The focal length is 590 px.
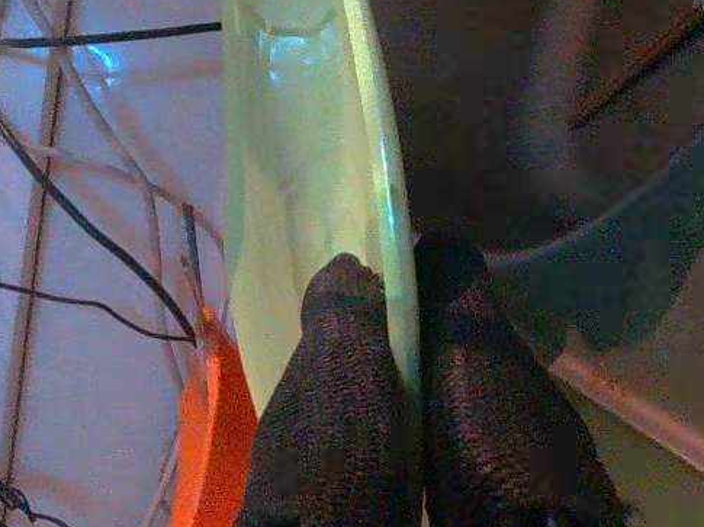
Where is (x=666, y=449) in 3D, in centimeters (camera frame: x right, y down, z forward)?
(5.4, 3.2, 10.2)

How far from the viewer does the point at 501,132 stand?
43.1 centimetres

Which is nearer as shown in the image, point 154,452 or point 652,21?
point 652,21

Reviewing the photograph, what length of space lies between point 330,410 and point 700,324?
70 mm

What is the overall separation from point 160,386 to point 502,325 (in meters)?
0.481

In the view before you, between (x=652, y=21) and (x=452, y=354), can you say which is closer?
(x=452, y=354)

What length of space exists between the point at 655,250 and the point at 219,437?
0.853 feet

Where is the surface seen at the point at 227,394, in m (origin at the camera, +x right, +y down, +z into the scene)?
(-0.069, 0.072, 0.325)

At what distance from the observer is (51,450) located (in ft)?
1.636

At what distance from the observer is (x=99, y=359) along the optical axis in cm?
49.0

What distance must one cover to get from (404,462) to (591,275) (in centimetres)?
7.9

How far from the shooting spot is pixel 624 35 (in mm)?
379

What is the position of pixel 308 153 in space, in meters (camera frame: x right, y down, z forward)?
(-0.013, -0.032, 0.171)

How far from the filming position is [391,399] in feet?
0.222

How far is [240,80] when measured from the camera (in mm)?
212

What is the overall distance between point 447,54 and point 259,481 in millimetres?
399

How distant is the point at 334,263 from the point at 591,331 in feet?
0.210

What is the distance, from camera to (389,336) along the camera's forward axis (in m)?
0.074

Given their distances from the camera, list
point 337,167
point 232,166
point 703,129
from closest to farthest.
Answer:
point 703,129 < point 337,167 < point 232,166

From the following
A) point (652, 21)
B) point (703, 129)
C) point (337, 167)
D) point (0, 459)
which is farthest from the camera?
point (0, 459)

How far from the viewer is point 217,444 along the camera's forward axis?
314 mm

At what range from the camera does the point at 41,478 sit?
502 mm

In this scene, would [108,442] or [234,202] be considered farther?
[108,442]
